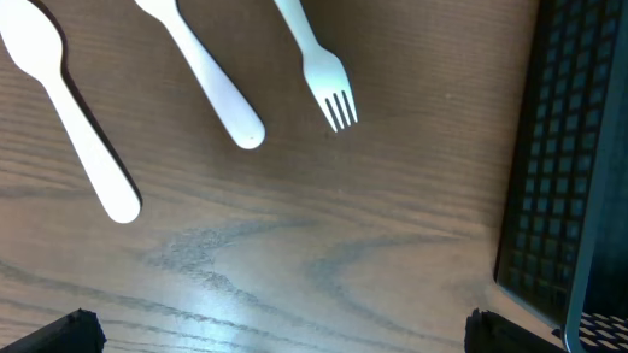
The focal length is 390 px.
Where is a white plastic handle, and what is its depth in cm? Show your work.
Position in the image: (115, 192)
Endpoints: (47, 79), (132, 220)
Size in pixels = √((132 − 47)² + (220 − 79)²) = 165 px
Physical size ≈ 10.9 cm
Distance = focal length × physical size / size in pixels = 390 × 10.9 / 165 = 25.8 cm
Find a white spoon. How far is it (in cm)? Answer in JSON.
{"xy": [29, 31], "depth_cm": 25.5}
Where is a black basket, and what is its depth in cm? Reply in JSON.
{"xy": [581, 241], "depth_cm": 19.6}
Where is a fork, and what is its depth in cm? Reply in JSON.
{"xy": [323, 72], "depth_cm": 26.0}
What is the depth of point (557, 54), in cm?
24.4
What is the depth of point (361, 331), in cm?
27.5
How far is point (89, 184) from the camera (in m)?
0.263
